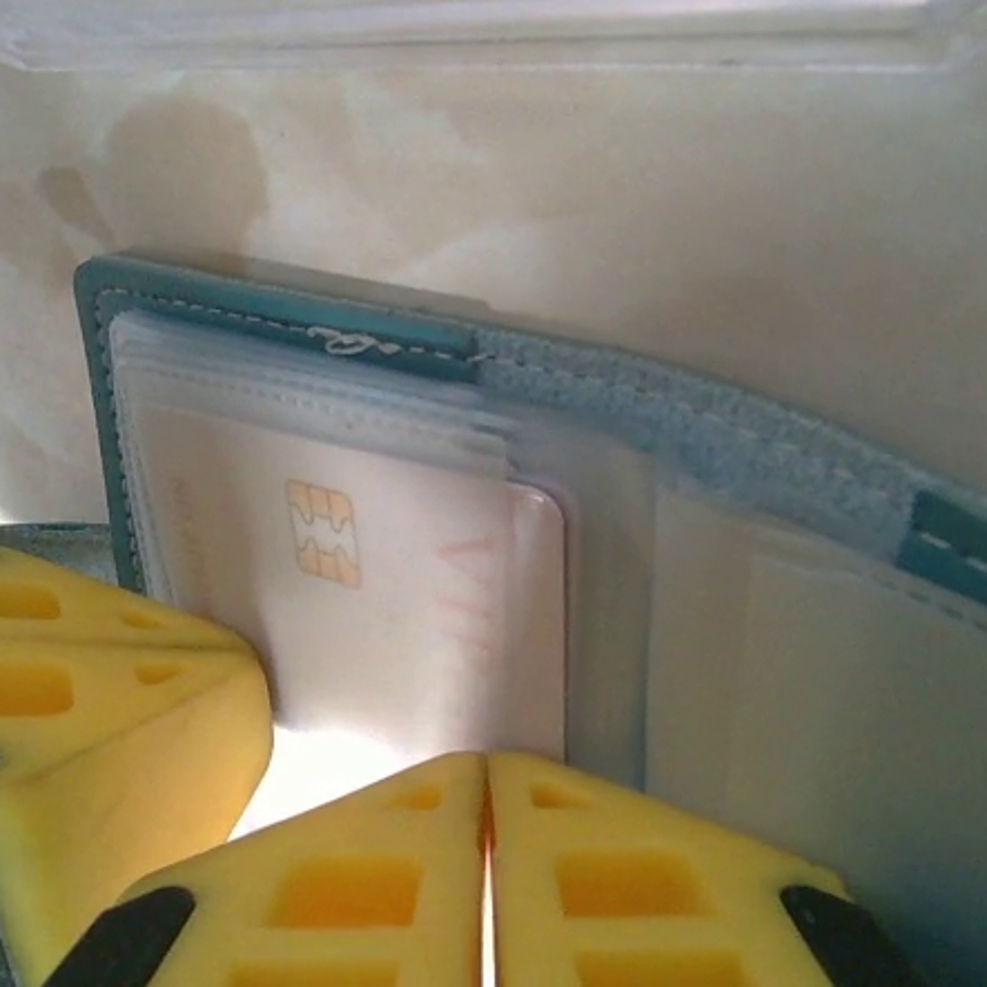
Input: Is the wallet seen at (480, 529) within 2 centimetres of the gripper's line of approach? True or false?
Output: false
